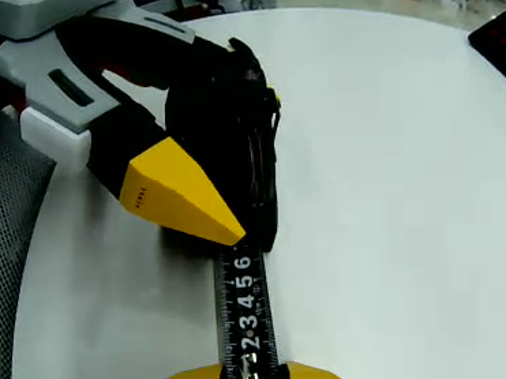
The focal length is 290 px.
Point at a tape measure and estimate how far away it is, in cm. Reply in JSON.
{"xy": [248, 352], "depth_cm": 10.7}
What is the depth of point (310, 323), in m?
0.139
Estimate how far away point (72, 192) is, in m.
0.198
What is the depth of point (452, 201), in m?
0.168
